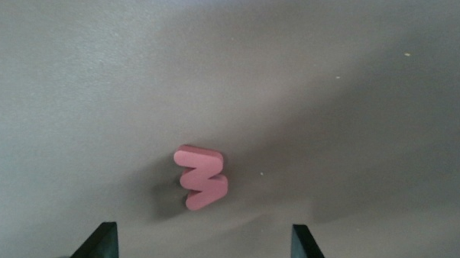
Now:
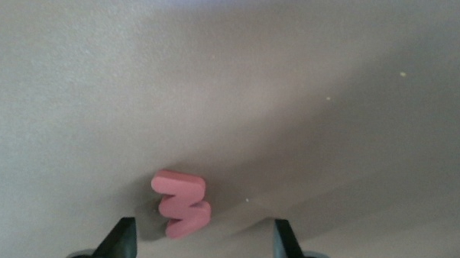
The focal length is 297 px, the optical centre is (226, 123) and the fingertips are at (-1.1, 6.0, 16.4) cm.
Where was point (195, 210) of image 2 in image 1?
[214, 182]
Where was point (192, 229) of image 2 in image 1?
[210, 200]
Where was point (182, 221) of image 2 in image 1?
[201, 193]
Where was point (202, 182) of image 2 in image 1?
[221, 156]
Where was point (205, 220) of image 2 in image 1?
[223, 191]
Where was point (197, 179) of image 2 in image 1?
[216, 153]
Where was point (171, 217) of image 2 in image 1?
[191, 189]
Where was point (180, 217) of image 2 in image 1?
[200, 189]
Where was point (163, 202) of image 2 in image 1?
[184, 175]
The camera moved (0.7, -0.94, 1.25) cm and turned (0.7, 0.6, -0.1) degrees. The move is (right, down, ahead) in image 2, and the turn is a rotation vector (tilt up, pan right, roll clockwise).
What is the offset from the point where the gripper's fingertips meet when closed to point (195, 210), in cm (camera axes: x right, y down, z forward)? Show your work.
Match in image 1: (214, 182)
Lens distortion: small
With the camera's turn undone = (214, 182) rotated by (-0.7, -0.6, 0.1) degrees = (211, 186)
Disparity in y = 186 - 210 = -24 px
Pixels from centre = 186 - 123 = 63 px
Depth = (focal length × move down - pixels from centre × move ahead) / disparity = (297 × (-0.94) - 63 × 1.25) / (-24) = (-279.18 - 78.75) / (-24) = -357.93 / (-24) = 14.9 cm
Right of the camera = (x - centre x) × depth / focal length = (195 - 226) × 14.9 / 297 = -1.6 cm
Down from the camera = (y - centre y) × depth / focal length = (210 - 123) × 14.9 / 297 = 4.4 cm
Offset = (right, down, depth) - fingertips = (-1.6, 4.4, 14.9) - (-1.1, 6.0, 16.4) = (-0.5, -1.6, -1.5) cm
Between the fingers? maybe
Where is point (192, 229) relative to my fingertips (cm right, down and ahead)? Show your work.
Match in image 1: (210, 200)
Lens distortion: small
With the camera's turn undone = (210, 200) rotated by (-0.7, -0.6, 0.1) degrees = (207, 204)
Disparity in y = 204 - 229 = -25 px
Pixels from centre = 204 - 123 = 81 px
Depth = (focal length × move down - pixels from centre × move ahead) / disparity = (297 × (-0.94) - 81 × 1.25) / (-25) = (-279.18 - 101.25) / (-25) = -380.43 / (-25) = 15.2 cm
Right of the camera = (x - centre x) × depth / focal length = (192 - 226) × 15.2 / 297 = -1.7 cm
Down from the camera = (y - centre y) × depth / focal length = (229 - 123) × 15.2 / 297 = 5.4 cm
Offset = (right, down, depth) - fingertips = (-1.7, 5.4, 15.2) - (-1.1, 6.0, 16.4) = (-0.6, -0.6, -1.2) cm
Between the fingers? yes
